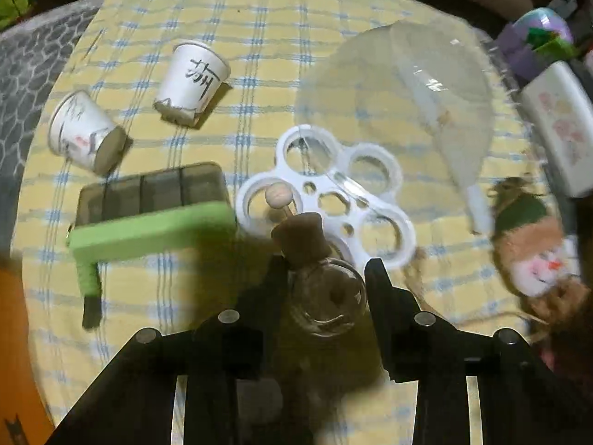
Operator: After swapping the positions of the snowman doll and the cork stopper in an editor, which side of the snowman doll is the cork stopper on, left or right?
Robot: Right.
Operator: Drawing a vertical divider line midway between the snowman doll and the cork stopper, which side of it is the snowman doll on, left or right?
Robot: Right.
